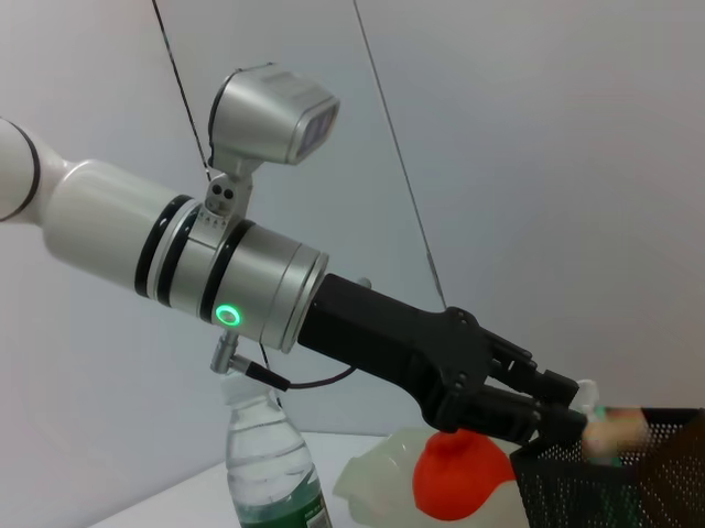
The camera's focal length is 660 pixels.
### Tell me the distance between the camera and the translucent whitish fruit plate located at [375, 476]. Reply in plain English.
I'd estimate 58.3 centimetres.

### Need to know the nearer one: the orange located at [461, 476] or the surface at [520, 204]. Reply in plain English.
That would be the orange located at [461, 476].

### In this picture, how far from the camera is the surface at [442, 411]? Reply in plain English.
Depth: 34.8 centimetres.

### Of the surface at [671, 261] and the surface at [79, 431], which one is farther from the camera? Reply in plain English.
The surface at [79, 431] sits farther back.

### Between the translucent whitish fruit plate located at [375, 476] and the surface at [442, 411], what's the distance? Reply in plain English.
roughly 26.0 centimetres

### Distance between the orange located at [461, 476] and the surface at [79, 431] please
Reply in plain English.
My estimate is 56.7 centimetres.

